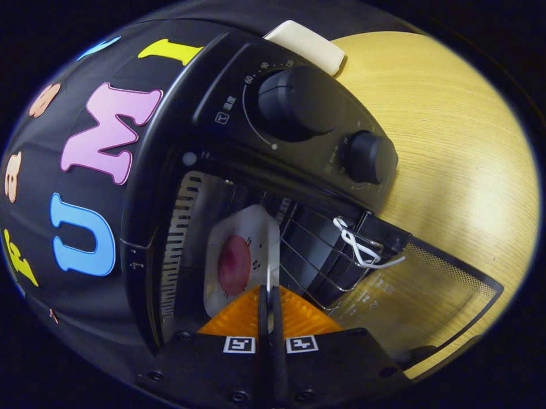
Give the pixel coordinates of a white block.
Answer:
[306, 44]

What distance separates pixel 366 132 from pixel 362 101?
17.1 cm

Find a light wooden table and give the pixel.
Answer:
(449, 142)

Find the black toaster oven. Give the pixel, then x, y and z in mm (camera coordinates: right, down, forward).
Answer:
(221, 102), at (-18, -42, 55)

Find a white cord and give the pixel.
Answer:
[361,247]

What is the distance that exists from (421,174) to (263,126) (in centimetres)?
15.9

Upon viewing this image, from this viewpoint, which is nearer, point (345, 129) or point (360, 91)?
point (345, 129)

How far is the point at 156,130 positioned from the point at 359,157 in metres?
0.096

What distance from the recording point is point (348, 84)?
0.741ft

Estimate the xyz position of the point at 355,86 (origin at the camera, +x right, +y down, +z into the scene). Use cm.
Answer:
(13.0, -21.7, 21.4)

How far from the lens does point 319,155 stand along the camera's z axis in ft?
0.279

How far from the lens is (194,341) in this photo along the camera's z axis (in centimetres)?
5.5

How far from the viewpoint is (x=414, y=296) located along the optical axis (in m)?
0.107

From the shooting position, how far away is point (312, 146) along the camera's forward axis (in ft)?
0.266

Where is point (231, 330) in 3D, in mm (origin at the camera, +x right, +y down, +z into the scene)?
(-22, 77, 75)

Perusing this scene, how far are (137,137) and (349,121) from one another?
0.571 meters

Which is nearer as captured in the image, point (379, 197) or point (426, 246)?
point (426, 246)

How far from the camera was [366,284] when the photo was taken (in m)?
0.151

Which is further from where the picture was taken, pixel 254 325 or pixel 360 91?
pixel 360 91

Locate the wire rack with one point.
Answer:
(312, 255)

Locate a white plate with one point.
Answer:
(249,224)

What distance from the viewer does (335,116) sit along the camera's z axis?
0.070 m

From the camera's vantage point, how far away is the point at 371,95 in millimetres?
190
